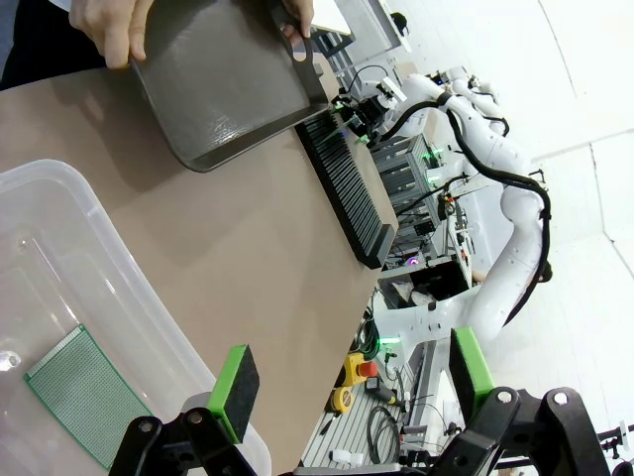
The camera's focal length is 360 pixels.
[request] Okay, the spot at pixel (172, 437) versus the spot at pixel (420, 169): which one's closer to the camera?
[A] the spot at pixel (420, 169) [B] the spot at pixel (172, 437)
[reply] [B] the spot at pixel (172, 437)
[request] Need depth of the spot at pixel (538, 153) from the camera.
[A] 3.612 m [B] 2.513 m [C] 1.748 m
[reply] [A] 3.612 m
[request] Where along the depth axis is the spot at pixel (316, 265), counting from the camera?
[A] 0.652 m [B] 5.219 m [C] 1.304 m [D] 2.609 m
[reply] [A] 0.652 m
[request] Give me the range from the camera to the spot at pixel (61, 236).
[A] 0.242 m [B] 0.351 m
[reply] [A] 0.242 m
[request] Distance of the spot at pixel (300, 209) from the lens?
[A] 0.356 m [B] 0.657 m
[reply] [B] 0.657 m
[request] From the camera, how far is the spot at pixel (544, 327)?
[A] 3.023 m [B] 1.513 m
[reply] [A] 3.023 m
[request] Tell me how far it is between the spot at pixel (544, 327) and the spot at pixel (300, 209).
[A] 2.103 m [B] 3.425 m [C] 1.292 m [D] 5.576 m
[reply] [B] 3.425 m
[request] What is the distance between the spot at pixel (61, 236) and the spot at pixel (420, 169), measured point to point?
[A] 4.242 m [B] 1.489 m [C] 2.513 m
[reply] [C] 2.513 m
